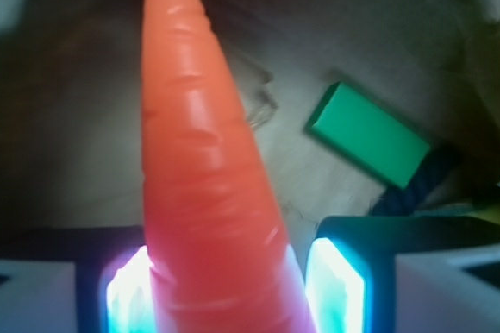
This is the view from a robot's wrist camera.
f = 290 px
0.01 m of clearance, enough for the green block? No
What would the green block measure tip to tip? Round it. 0.06 m
